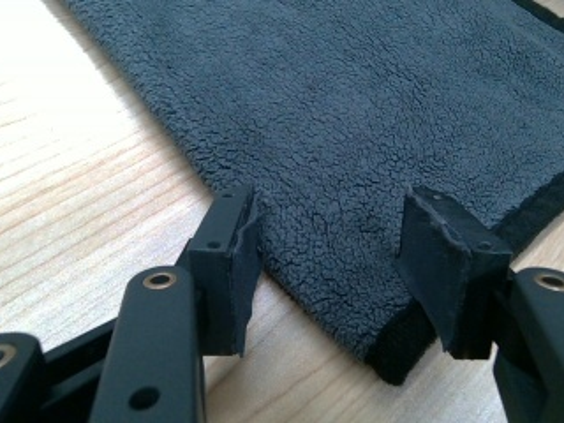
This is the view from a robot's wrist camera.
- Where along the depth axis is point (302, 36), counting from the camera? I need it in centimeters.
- 15.8 cm
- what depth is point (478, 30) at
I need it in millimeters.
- 176 mm
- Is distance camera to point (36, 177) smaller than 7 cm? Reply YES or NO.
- NO
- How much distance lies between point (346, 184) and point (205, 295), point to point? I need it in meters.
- 0.057 m
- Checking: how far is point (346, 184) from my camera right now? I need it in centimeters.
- 11.2 cm
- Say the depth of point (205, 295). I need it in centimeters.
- 7.2 cm
